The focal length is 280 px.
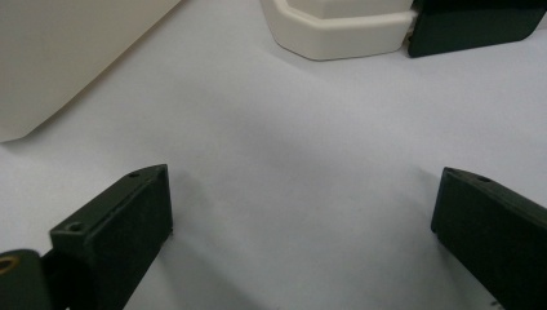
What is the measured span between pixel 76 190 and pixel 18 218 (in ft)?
0.067

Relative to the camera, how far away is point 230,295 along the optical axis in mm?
90

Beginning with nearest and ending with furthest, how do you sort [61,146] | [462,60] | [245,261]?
[245,261] → [61,146] → [462,60]

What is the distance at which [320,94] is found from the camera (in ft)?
0.411

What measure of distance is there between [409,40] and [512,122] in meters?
0.056

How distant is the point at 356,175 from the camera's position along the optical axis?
0.108 metres

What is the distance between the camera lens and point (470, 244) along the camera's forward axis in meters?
0.072

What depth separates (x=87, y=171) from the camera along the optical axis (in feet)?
0.359

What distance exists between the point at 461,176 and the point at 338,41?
0.259 ft

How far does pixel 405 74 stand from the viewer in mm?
131

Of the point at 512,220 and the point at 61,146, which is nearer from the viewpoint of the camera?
the point at 512,220

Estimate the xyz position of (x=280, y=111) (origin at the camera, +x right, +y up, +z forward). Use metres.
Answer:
(0.003, 0.019, 0.121)

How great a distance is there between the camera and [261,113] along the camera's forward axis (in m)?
0.121

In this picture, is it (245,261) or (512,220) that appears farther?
(245,261)

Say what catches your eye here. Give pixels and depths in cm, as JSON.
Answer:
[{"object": "tabletop", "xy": [290, 160], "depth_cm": 11.1}]

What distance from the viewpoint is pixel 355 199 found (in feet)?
0.340

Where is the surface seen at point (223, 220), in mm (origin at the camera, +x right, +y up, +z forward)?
(-18, -23, 100)

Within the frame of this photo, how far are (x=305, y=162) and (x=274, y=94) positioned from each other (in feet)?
0.115
